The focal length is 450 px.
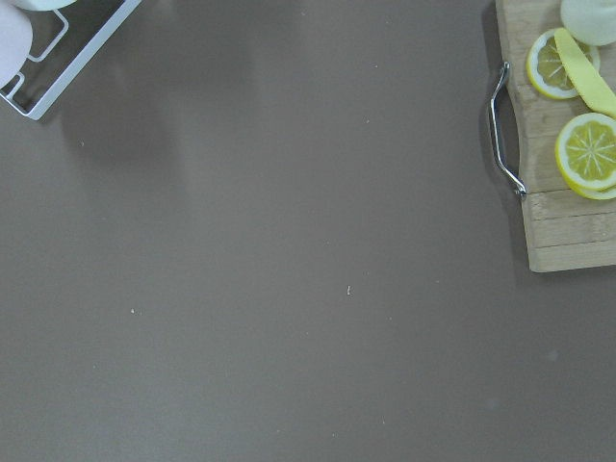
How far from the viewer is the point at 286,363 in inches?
15.04

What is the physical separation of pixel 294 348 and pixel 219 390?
7.3cm

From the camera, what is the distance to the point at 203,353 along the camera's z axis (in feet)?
1.26

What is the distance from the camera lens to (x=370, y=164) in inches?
15.12

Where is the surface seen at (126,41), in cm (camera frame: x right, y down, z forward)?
(-16.1, -17.0, 39.5)

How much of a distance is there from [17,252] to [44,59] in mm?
173

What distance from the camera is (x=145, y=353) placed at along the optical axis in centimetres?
38.7

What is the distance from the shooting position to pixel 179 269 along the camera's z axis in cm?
38.8

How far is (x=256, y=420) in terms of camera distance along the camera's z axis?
38.2cm

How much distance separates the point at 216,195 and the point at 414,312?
19.7 centimetres

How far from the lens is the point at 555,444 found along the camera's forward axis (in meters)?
0.37

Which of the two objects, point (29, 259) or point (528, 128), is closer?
point (528, 128)

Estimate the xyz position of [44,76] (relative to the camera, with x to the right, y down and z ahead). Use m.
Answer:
(-0.233, -0.139, 0.394)

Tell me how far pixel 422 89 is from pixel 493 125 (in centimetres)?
6.8

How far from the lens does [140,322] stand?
38.8 cm

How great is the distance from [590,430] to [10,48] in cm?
52.4

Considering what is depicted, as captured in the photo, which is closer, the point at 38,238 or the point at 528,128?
the point at 528,128

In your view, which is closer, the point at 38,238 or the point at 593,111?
the point at 593,111

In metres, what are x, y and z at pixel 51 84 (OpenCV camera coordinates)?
(-0.227, -0.132, 0.394)

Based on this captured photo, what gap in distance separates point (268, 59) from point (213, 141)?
0.282ft

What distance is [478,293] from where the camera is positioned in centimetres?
37.8
